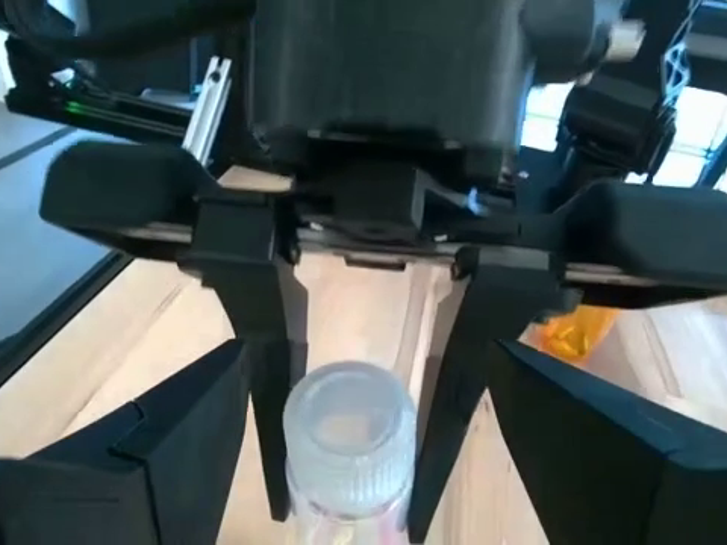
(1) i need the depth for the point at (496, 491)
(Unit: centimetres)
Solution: 27.2 cm
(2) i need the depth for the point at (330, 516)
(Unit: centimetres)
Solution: 12.6 cm
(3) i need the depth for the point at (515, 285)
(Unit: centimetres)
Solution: 13.5 cm
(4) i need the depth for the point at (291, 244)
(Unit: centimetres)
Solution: 14.1 cm
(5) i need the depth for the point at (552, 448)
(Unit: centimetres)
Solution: 8.3 cm
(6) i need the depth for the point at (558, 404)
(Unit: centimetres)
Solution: 8.1 cm
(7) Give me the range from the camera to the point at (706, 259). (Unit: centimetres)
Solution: 12.6 cm
